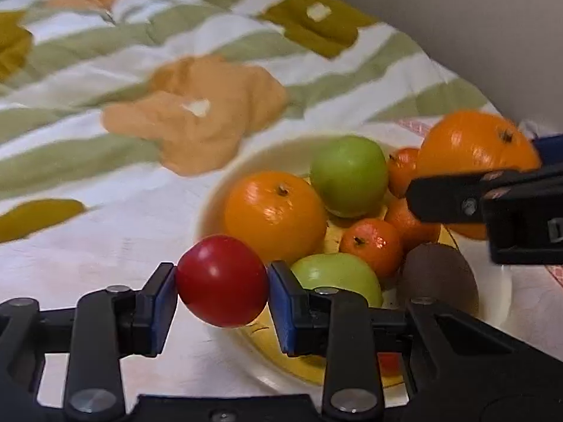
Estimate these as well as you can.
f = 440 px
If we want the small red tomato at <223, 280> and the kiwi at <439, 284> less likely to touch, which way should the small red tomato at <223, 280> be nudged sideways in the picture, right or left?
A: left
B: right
A
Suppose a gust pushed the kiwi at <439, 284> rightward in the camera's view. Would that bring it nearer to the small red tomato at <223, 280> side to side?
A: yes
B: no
B
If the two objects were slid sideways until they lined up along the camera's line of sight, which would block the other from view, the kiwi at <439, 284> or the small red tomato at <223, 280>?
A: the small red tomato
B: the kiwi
A
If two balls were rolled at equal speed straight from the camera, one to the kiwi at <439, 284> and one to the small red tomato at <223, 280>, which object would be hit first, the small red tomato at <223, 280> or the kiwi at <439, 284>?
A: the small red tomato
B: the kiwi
A
